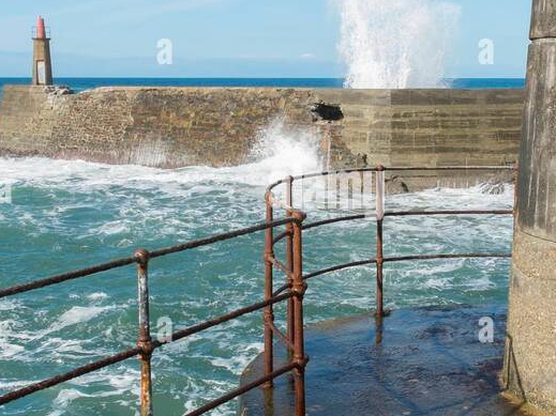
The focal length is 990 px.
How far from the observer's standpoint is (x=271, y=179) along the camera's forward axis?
2887 centimetres

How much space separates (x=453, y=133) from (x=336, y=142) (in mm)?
3408

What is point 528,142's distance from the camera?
18.1 ft

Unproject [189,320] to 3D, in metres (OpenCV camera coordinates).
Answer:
(-1.19, 1.52, 13.41)

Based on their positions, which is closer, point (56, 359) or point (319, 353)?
point (319, 353)

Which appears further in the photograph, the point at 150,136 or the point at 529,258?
the point at 150,136

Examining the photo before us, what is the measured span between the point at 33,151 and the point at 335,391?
105ft

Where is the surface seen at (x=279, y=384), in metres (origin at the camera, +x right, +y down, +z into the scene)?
(0.01, 1.06, 5.90)

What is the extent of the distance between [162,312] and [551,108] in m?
9.21

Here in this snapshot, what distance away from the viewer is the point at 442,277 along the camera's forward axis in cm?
1587

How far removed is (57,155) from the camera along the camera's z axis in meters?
35.4

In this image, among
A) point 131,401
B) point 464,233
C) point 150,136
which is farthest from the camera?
point 150,136

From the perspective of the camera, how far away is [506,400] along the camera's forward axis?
558 centimetres

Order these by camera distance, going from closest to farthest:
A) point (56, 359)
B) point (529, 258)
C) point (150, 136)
point (529, 258) → point (56, 359) → point (150, 136)

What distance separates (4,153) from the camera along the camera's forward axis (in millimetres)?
37292

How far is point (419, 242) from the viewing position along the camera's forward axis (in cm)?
1998

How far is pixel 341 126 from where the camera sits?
90.5ft

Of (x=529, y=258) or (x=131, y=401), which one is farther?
(x=131, y=401)

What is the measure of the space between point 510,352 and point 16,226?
18.1 meters

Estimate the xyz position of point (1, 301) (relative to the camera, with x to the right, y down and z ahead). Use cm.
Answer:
(-409, 139, 1489)

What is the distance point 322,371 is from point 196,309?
7.95m

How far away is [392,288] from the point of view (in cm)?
1512

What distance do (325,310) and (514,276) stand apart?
805 centimetres
